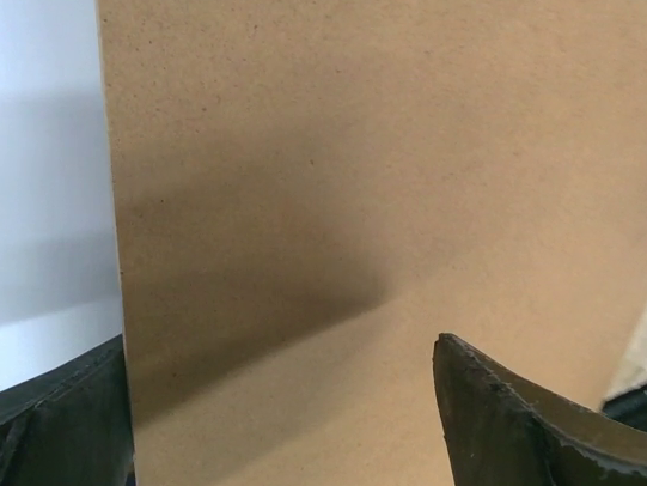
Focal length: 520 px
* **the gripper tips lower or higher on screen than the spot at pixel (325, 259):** lower
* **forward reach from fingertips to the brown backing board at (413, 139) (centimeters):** 3.9
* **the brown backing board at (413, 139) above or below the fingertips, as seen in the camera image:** above
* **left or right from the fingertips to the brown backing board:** right
